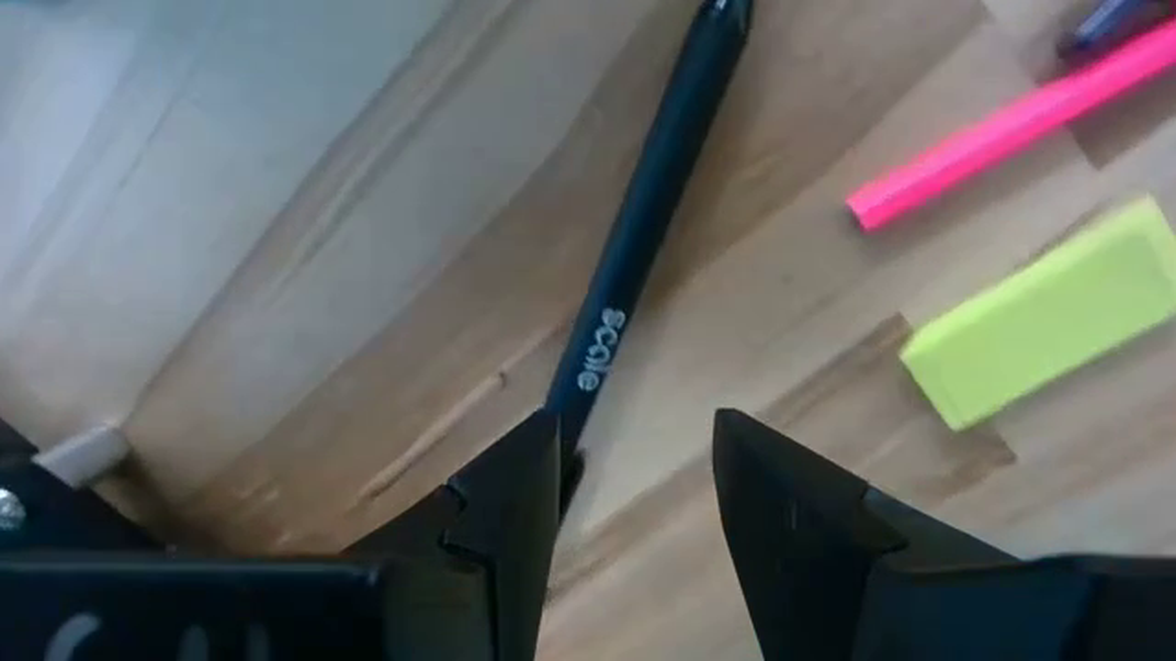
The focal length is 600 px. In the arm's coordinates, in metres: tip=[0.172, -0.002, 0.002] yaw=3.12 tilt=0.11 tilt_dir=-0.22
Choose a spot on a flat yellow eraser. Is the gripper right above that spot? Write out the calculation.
Flat yellow eraser: pixel (1039, 316)
Spot straight below the gripper: (649, 394)
Gap right in the picture: about 0.074 m
Gap up in the picture: about 0.021 m
Picture right, in the arm's axes = (cos(yaw), sin(yaw)) = (cos(3.12), sin(3.12)) = (-1.000, 0.022)
Picture up, in the arm's axes = (-sin(yaw), cos(yaw)) = (-0.022, -1.000)
Move = gap right * picture right + gap up * picture up = 0.074 * (-1.000, 0.022) + 0.021 * (-0.022, -1.000) = (-0.074, -0.019) m
Target = tip + move = (0.172, -0.002) + (-0.074, -0.019) = (0.098, -0.021) m
Length of the move = sqrt((-0.074)^2 + (-0.019)^2) = 0.076 m
Lined up (within 0.02 m)? 0.076 >= 0.02, so no
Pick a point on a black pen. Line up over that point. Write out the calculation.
Black pen: pixel (634, 239)
Spot straight below the gripper: (649, 394)
Gap right in the picture: about -0.004 m
Gap up in the picture: about 0.034 m
Picture right, in the arm's axes = (cos(yaw), sin(yaw)) = (cos(3.12), sin(3.12)) = (-1.000, 0.022)
Picture up, in the arm's axes = (-sin(yaw), cos(yaw)) = (-0.022, -1.000)
Move = gap right * picture right + gap up * picture up = -0.004 * (-1.000, 0.022) + 0.034 * (-0.022, -1.000) = (0.003, -0.034) m
Target = tip + move = (0.172, -0.002) + (0.003, -0.034) = (0.175, -0.036) m
Length of the move = sqrt(0.003^2 + (-0.034)^2) = 0.034 m
Lined up before the move (within 0.02 m)? 0.034 >= 0.02, so no
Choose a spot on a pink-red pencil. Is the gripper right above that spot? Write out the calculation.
Pink-red pencil: pixel (1002, 129)
Spot straight below the gripper: (649, 394)
Gap right in the picture: about 0.060 m
Gap up in the picture: about 0.054 m
Picture right, in the arm's axes = (cos(yaw), sin(yaw)) = (cos(3.12), sin(3.12)) = (-1.000, 0.022)
Picture up, in the arm's axes = (-sin(yaw), cos(yaw)) = (-0.022, -1.000)
Move = gap right * picture right + gap up * picture up = 0.060 * (-1.000, 0.022) + 0.054 * (-0.022, -1.000) = (-0.061, -0.053) m
Target = tip + move = (0.172, -0.002) + (-0.061, -0.053) = (0.111, -0.055) m
Length of the move = sqrt((-0.061)^2 + (-0.053)^2) = 0.081 m
Lined up (within 0.02 m)? 0.081 >= 0.02, so no
